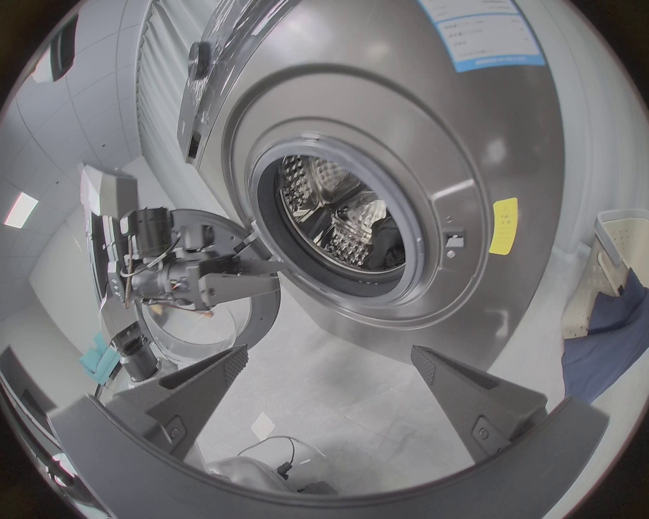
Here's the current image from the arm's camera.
The range from the camera to the spot at 227,315 is 43.0 cm.
The direct distance between the spot at 227,315 and the spot at 424,298 works out to 46.8 cm.
Measured from the camera, the spot at 286,374 is 61.7 cm away.
A string stretched from the spot at 307,351 to the spot at 297,370 would measure 8.6 cm.
Measured from the camera, the spot at 435,328 is 25.4 cm away.
Between the spot at 435,328 and the spot at 458,235, the distance is 18.7 cm.
